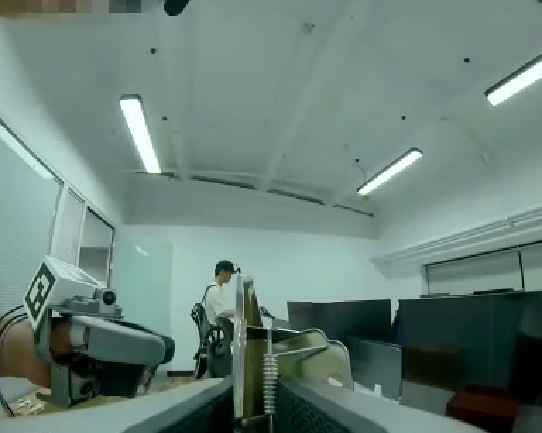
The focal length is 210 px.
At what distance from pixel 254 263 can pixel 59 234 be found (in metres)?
2.825

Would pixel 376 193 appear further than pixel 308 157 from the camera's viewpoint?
Yes

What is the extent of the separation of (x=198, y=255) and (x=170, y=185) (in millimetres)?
1470

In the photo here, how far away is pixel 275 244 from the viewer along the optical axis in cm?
387.7

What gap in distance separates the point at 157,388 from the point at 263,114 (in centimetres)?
402.2

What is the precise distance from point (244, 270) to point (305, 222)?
159.2cm

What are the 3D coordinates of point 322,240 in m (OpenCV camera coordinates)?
(1.029, 0.455, 4.207)

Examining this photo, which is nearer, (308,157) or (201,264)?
(201,264)

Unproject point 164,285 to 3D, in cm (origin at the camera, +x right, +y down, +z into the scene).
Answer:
(-170.6, 104.3, 301.7)

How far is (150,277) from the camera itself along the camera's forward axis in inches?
118.08

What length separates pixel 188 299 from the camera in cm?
304.6

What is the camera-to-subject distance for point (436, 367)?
41.4 cm

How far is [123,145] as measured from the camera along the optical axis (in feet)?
9.767

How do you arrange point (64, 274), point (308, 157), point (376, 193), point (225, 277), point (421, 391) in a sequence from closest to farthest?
point (64, 274) → point (421, 391) → point (225, 277) → point (308, 157) → point (376, 193)

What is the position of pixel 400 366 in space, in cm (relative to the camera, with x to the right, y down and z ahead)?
(57.3, 59.9, 68.8)

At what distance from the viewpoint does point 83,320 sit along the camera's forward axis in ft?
0.478

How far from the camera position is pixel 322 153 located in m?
3.588

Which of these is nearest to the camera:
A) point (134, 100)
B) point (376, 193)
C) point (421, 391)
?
point (421, 391)

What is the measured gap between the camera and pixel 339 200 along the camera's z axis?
4.497 metres

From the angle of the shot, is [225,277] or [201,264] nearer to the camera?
[225,277]

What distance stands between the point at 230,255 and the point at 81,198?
2.370 meters

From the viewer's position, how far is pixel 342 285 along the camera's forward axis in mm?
3904

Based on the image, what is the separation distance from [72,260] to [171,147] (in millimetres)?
2290
